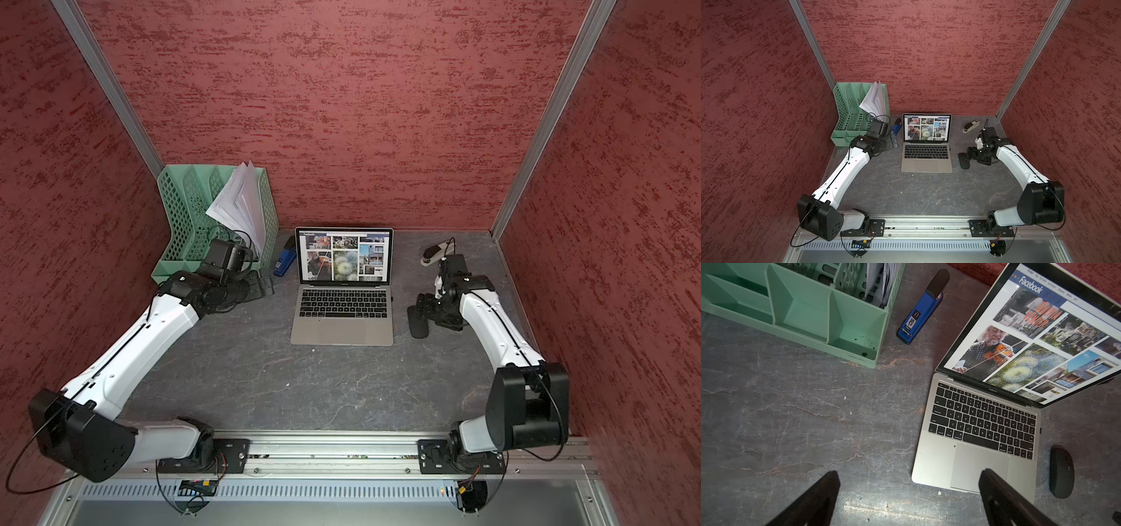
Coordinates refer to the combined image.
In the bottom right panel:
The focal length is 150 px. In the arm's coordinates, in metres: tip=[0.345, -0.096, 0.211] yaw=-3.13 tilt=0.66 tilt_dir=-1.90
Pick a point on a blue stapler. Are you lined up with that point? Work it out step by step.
Blue stapler: pixel (917, 317)
Going straight down, the gripper lands at: (883, 437)
Offset right in the image: about 0.056 m
Offset up in the image: about 0.216 m
Image right, in the arm's axes = (cos(yaw), sin(yaw)) = (cos(-3.13), sin(-3.13)) = (-1.000, -0.012)
Image up, in the arm's axes = (-sin(yaw), cos(yaw)) = (0.012, -1.000)
Move = offset right * image right + offset up * image up = 0.056 * (-1.000, -0.012) + 0.216 * (0.012, -1.000) = (-0.053, -0.217) m
Goal = tip + move = (0.345, -0.096) + (-0.053, -0.217) = (0.292, -0.313) m
Distance to move = sqrt((-0.053)^2 + (-0.217)^2) = 0.223 m
Lined up (within 0.02 m)? 0.223 >= 0.02, so no
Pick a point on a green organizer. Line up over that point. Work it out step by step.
Green organizer: pixel (791, 308)
Going straight down, the gripper lands at: (883, 437)
Offset right in the image: about -0.163 m
Offset up in the image: about 0.208 m
Image right, in the arm's axes = (cos(yaw), sin(yaw)) = (cos(-3.13), sin(-3.13)) = (-1.000, -0.012)
Image up, in the arm's axes = (-sin(yaw), cos(yaw)) = (0.012, -1.000)
Move = offset right * image right + offset up * image up = -0.163 * (-1.000, -0.012) + 0.208 * (0.012, -1.000) = (0.165, -0.206) m
Goal = tip + move = (0.345, -0.096) + (0.165, -0.206) = (0.510, -0.302) m
Distance to move = sqrt(0.165^2 + (-0.206)^2) = 0.264 m
Lined up to begin with (within 0.02 m)? 0.264 >= 0.02, so no
